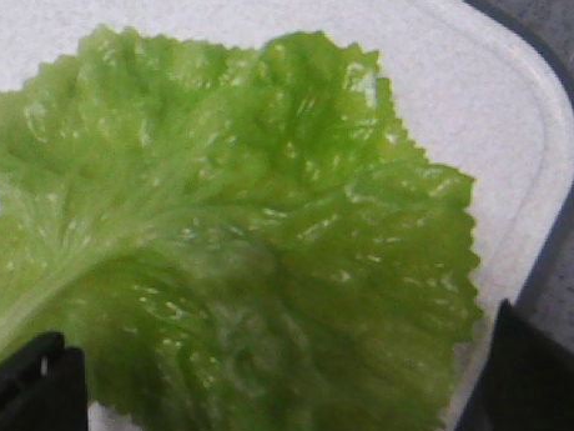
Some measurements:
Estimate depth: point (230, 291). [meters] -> 0.130 meters
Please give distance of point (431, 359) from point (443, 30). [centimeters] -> 10.3 centimeters
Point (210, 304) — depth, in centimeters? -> 13.0 centimeters
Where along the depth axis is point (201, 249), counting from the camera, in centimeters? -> 13.3 centimeters
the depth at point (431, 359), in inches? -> 5.5 inches
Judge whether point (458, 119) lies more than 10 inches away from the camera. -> nope
